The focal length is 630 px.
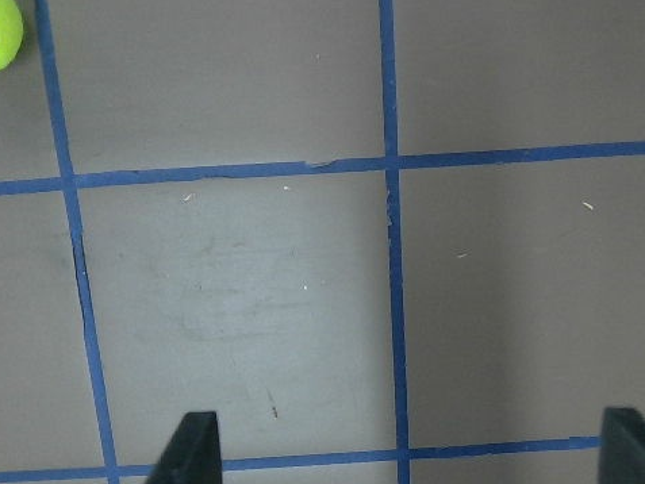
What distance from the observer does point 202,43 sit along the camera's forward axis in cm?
45.8

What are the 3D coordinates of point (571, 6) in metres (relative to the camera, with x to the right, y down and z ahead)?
(0.176, -0.167, 0.442)

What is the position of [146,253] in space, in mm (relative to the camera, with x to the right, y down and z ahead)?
(-132, 9, 488)

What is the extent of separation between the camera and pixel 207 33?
0.456 m

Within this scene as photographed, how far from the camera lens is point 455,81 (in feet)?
1.492

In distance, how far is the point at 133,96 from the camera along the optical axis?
0.467m

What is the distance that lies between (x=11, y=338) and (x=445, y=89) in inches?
15.02

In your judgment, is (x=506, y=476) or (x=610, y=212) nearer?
(x=610, y=212)

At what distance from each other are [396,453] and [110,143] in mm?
328

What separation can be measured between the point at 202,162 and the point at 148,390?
0.186 metres

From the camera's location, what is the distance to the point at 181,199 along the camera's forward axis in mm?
479

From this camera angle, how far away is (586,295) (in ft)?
1.574

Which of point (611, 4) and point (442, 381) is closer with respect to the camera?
point (611, 4)

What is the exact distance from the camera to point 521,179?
18.33 inches

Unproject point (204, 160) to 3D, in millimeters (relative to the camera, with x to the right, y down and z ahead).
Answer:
(-86, -60, 473)

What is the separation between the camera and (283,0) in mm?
450

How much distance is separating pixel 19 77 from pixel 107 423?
27.0 cm

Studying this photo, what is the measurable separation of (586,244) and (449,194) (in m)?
0.113

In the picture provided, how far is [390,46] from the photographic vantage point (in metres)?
0.453

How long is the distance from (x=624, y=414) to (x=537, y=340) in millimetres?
374

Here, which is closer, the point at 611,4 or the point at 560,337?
the point at 611,4
